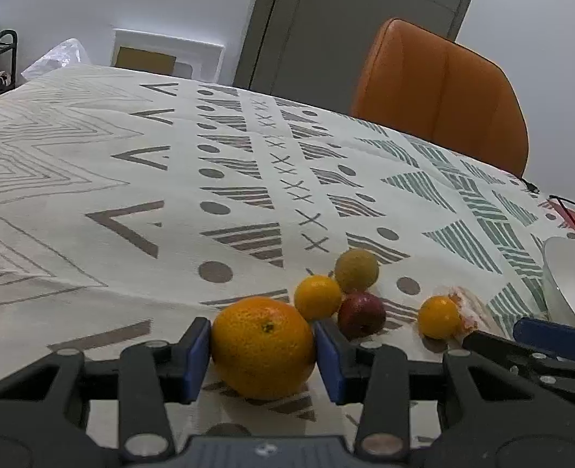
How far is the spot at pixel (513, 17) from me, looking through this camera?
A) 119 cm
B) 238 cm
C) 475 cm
A
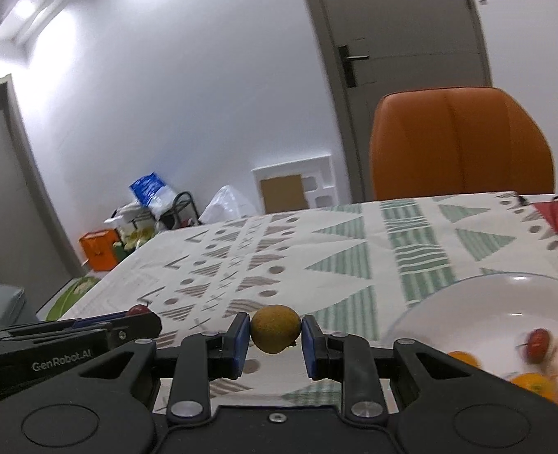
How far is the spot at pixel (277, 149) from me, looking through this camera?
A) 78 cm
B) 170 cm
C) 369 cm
B
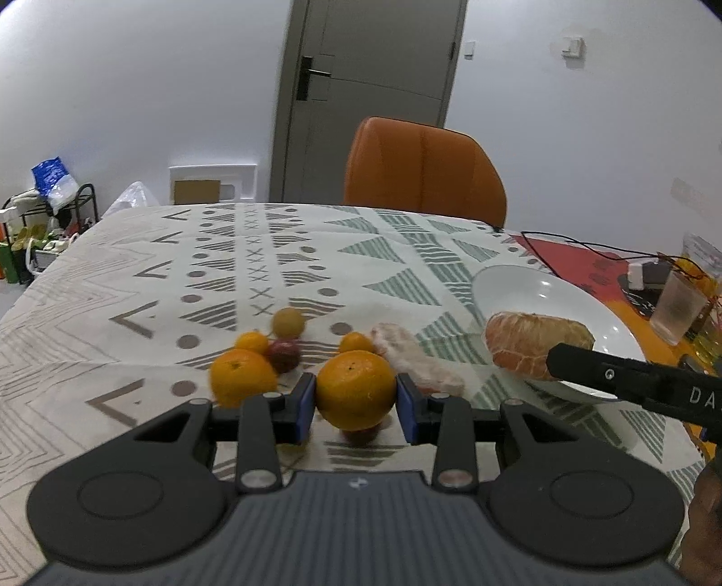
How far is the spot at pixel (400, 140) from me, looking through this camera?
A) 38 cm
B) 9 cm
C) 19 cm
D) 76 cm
D
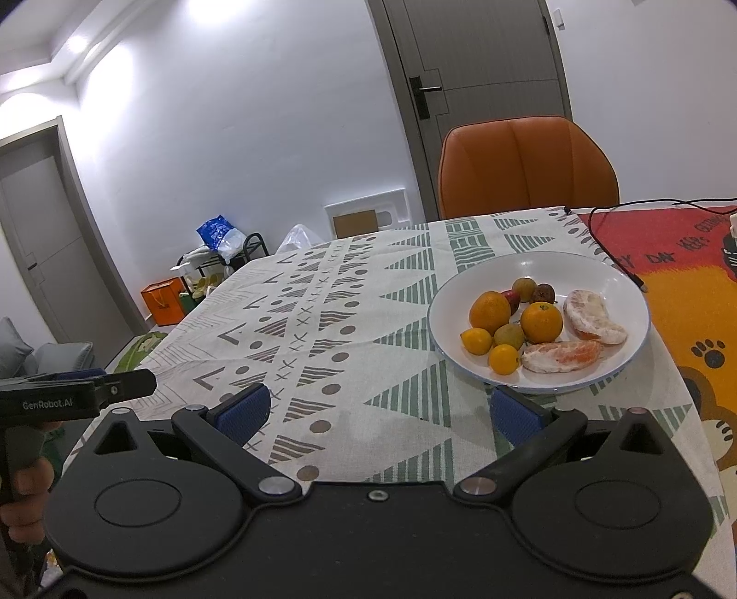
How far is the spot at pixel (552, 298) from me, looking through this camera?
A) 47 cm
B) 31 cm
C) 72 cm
B
